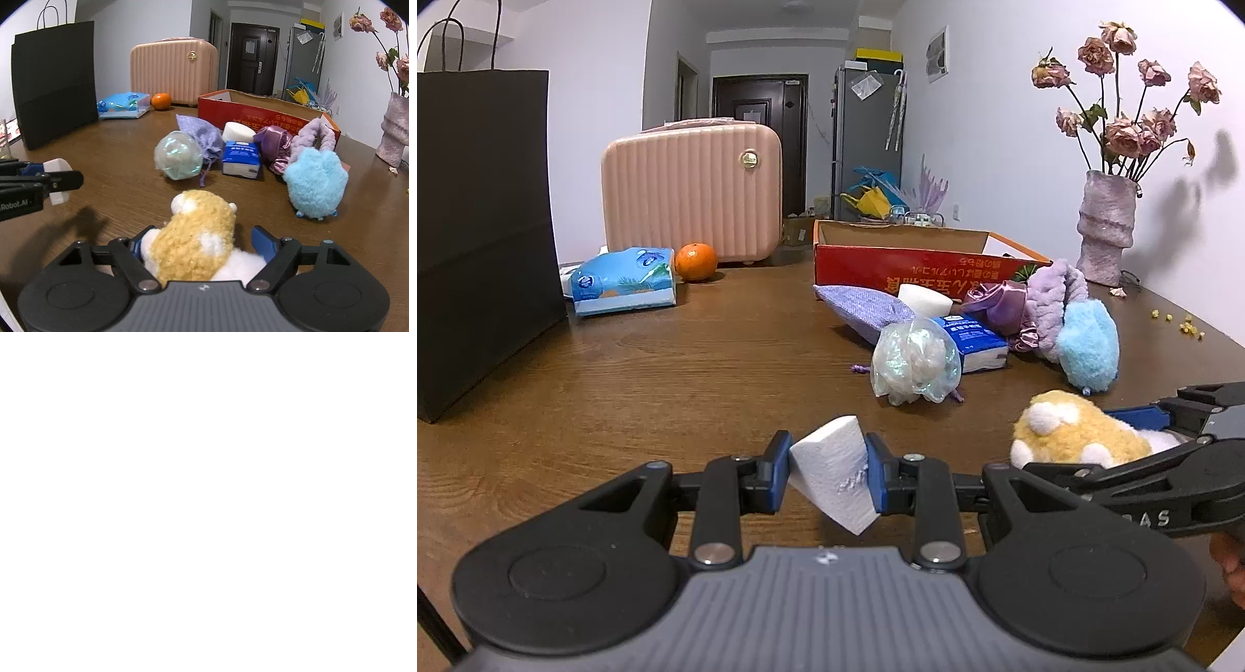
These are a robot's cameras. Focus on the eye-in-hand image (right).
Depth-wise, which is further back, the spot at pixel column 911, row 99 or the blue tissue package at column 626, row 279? spot at pixel column 911, row 99
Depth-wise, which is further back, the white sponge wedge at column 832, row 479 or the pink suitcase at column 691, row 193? pink suitcase
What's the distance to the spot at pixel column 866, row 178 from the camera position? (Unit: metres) 2.745
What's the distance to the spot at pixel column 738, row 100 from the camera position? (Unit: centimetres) 397.8
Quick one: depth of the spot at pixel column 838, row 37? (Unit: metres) 3.468
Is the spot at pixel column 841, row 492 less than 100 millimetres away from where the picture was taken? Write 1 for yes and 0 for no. 0
